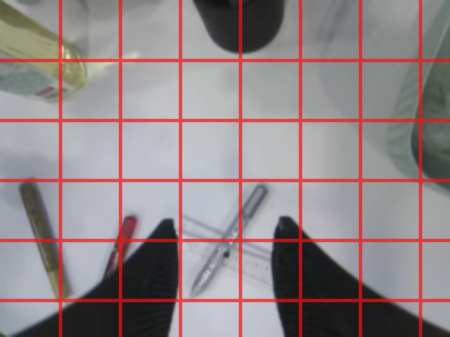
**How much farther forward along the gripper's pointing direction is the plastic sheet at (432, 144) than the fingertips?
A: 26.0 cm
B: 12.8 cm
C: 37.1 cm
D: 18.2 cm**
D: 18.2 cm

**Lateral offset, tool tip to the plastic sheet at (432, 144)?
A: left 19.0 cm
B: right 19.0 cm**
B: right 19.0 cm

